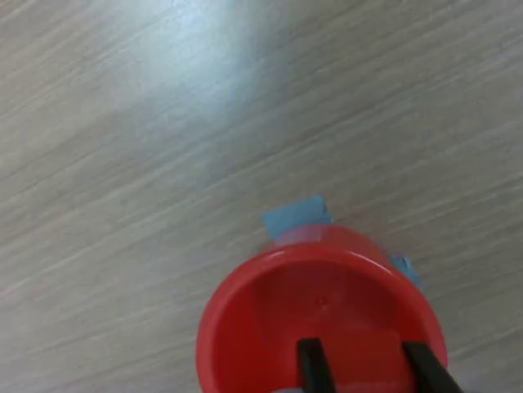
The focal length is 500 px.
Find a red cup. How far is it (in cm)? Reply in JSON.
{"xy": [325, 284], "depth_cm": 25.7}
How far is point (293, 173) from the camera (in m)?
0.255
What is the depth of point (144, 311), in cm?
28.2
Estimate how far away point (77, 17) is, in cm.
25.7
